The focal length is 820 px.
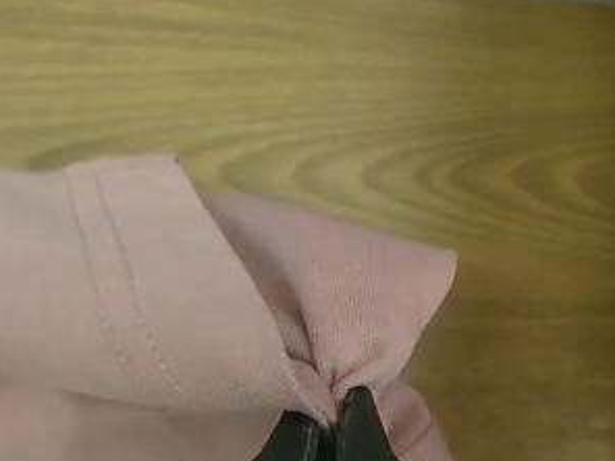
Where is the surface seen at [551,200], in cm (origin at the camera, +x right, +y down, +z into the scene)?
(7.4, -0.9, 24.5)

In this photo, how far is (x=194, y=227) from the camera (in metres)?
0.158

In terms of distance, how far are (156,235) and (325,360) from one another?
0.040 metres

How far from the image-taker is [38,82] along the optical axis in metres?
0.224

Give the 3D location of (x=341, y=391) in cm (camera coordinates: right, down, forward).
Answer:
(0.6, 2.8, 14.1)

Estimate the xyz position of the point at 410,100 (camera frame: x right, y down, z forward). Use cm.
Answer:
(3.1, -3.8, 24.3)

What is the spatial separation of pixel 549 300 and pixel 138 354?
0.135 metres

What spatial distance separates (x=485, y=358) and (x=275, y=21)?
0.114m

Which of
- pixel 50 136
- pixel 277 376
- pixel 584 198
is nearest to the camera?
pixel 277 376

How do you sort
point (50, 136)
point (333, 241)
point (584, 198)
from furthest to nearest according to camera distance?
point (584, 198)
point (50, 136)
point (333, 241)

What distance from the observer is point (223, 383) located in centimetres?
14.5

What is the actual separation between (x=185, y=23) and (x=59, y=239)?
0.324 feet

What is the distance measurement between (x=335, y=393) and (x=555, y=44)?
163 mm

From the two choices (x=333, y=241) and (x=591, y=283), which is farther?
(x=591, y=283)

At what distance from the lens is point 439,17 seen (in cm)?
25.1

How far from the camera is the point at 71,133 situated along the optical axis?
0.731 ft

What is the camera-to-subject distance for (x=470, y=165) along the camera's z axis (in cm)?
24.2

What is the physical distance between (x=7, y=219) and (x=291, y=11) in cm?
11.5

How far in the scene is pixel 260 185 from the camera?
0.229m

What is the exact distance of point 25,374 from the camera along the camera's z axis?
159mm

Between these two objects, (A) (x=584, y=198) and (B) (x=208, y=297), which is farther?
(A) (x=584, y=198)

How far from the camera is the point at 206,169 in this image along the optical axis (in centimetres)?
22.7
